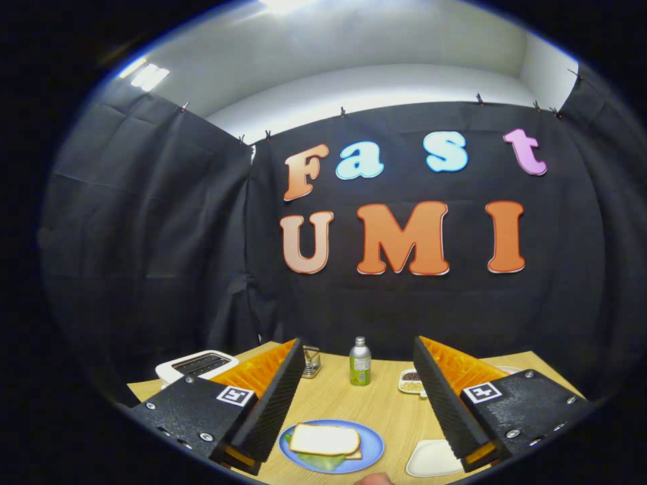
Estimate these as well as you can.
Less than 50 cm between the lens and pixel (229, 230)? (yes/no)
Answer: no
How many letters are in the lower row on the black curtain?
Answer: Three letters
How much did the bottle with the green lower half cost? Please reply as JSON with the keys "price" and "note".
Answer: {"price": null, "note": "The photo doesn't show what the bottle cost, so I can't tell."}
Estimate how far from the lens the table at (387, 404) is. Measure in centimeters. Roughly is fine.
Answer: 42 cm
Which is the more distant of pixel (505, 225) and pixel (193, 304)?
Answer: pixel (193, 304)
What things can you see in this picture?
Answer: I can see a wooden table with a sandwich on a blue plate, a bottle, a white tray and a few other items, along with two gripper jaws and a black curtain with colorful letters on it.
